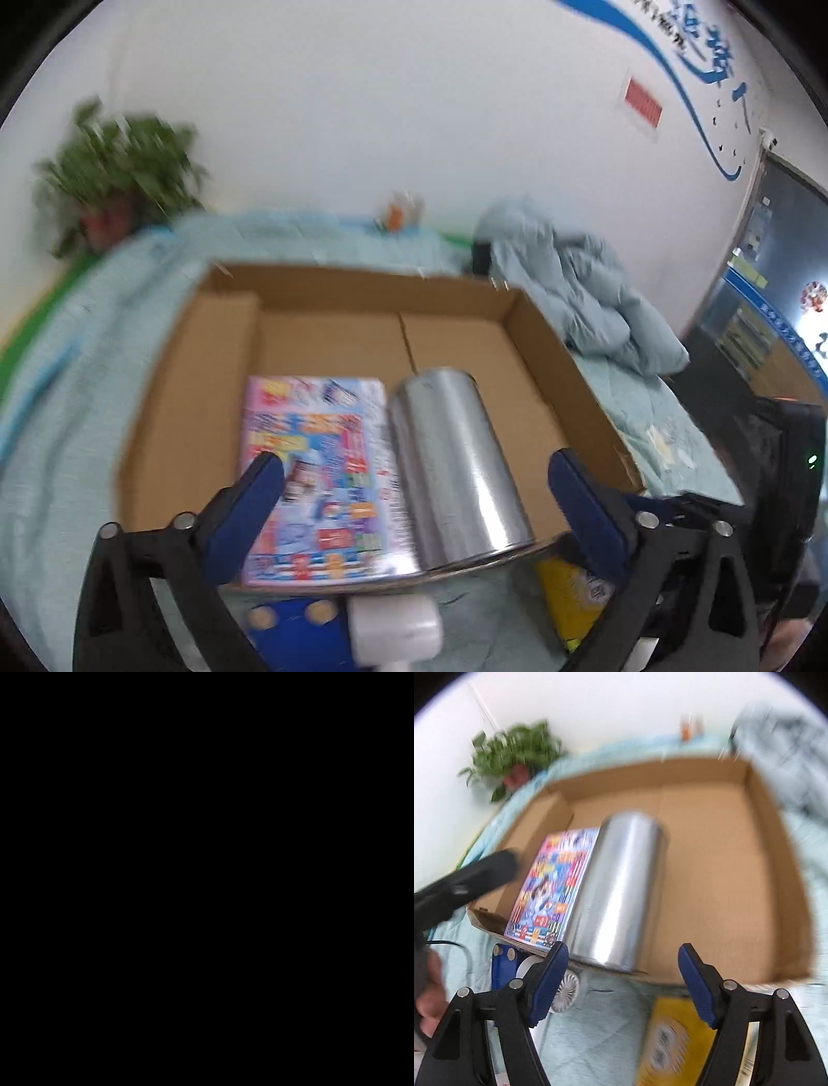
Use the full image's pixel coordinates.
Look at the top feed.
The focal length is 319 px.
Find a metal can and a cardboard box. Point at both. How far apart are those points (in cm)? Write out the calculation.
Metal can: at (456, 465), depth ≈ 21.2 cm
Cardboard box: at (565, 362), depth ≈ 36.4 cm
Difference across the image ≈ 17.3 cm
Depth difference = 36.4 - 21.2 = 15.2 cm
Straight-line distance = sqrt(difference across the image^2 + depth difference^2) = sqrt(17.3^2 + 15.2^2) = 23.0 cm
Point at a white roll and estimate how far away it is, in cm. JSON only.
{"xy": [394, 631], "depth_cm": 14.2}
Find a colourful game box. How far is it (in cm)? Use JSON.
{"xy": [316, 476], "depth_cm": 22.4}
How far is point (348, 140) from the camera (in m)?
0.63
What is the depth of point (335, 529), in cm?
19.8
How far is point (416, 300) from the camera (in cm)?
43.6
